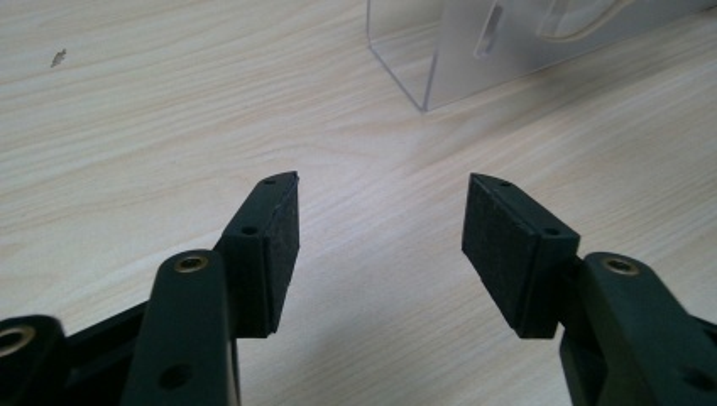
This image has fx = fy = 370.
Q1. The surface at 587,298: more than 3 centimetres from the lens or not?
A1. Yes

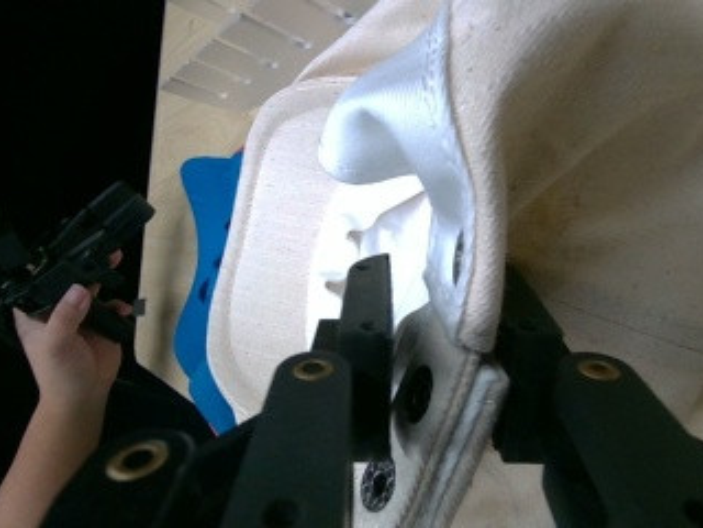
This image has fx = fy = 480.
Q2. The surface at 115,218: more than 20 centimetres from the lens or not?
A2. Yes

